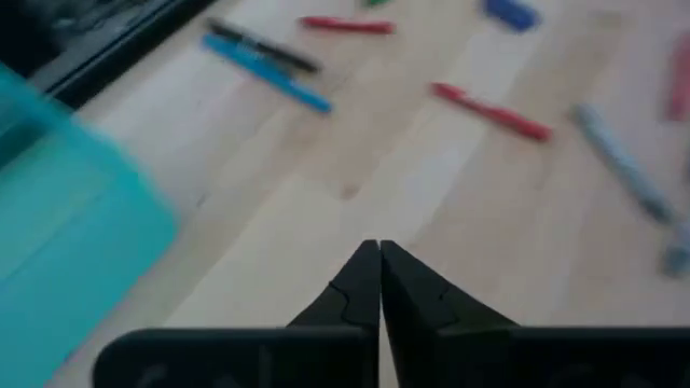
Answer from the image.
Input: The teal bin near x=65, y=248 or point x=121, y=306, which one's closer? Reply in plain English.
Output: That's the teal bin near x=65, y=248.
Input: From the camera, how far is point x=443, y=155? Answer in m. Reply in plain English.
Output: 0.228 m from the camera.
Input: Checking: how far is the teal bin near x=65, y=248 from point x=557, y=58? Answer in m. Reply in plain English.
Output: Roughly 0.333 m.
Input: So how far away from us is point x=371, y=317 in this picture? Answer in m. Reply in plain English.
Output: About 0.061 m.
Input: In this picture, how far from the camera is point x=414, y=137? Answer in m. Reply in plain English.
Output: Estimated at 0.238 m.
